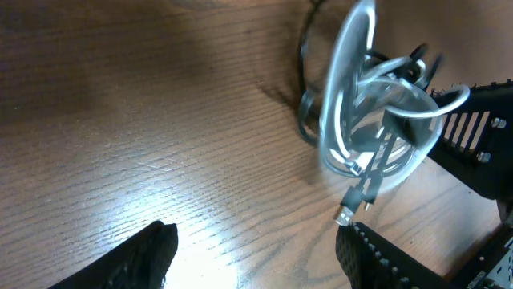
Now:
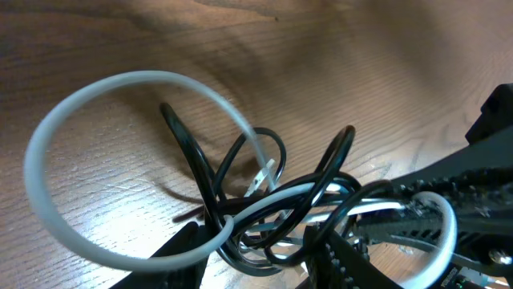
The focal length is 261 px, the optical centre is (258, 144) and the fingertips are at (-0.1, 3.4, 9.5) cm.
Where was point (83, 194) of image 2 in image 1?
[116, 171]
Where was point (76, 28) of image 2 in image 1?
[113, 3]
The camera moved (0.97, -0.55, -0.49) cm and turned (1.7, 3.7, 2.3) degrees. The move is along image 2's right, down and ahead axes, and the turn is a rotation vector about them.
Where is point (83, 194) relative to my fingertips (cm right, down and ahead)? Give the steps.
In image 1: (116, 171)
Lens distortion: small
Without the rotation = (116, 171) rotated by (-1.7, -3.7, -2.3) degrees = (94, 186)
Disparity in x = 94 - 83 = 11 px
Pixels from centre = 94 - 258 = -164 px
Depth = (focal length * move right - pixels from centre * move ahead) / disparity = (261 * 0.97 - (-164) * (-0.49)) / 11 = (253.17 - 80.36) / 11 = 172.81 / 11 = 15.7 cm
Right of the camera = (x - centre x) * depth / focal length = (83 - 258) * 15.7 / 261 = -10.5 cm
Down from the camera = (y - centre y) * depth / focal length = (194 - 144) * 15.7 / 261 = 3.0 cm
Offset = (right, down, depth) - fingertips = (-10.5, 3.0, 15.7) - (-0.1, 3.4, 9.5) = (-10.4, -0.4, 6.2) cm
Would closing now pinch that exact spot? no
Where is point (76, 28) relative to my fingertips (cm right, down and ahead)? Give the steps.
In image 1: (113, 3)
Lens distortion: small
Without the rotation = (113, 3) rotated by (-1.7, -3.7, -2.3) degrees = (87, 14)
Disparity in y = 14 - 28 = -14 px
Pixels from centre = 14 - 144 = -130 px
Depth = (focal length * move down - pixels from centre * move ahead) / disparity = (261 * (-0.55) - (-130) * (-0.49)) / (-14) = (-143.55 - 63.7) / (-14) = -207.25 / (-14) = 14.8 cm
Right of the camera = (x - centre x) * depth / focal length = (76 - 258) * 14.8 / 261 = -10.3 cm
Down from the camera = (y - centre y) * depth / focal length = (28 - 144) * 14.8 / 261 = -6.6 cm
Offset = (right, down, depth) - fingertips = (-10.3, -6.6, 14.8) - (-0.1, 3.4, 9.5) = (-10.2, -10.0, 5.3) cm
Would closing now pinch that exact spot? no
